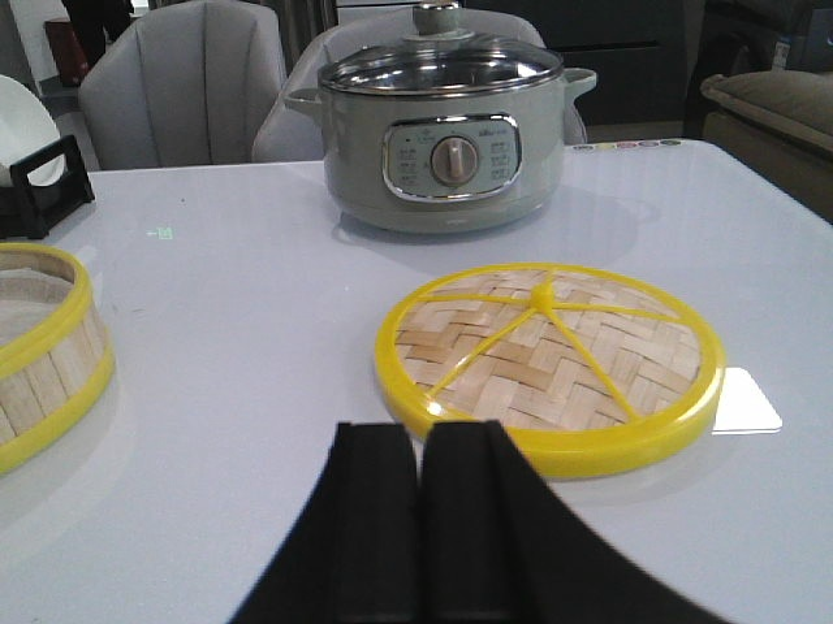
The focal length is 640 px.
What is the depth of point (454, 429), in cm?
11.3
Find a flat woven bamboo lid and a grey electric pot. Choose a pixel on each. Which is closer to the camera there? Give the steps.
Flat woven bamboo lid: pixel (547, 368), depth ≈ 37.0 cm
Grey electric pot: pixel (441, 130), depth ≈ 54.0 cm
Comparison: 37.0 < 54.0
Closer: flat woven bamboo lid
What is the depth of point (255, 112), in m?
1.375
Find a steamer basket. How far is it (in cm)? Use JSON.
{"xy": [39, 352], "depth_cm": 37.4}
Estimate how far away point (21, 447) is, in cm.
36.9
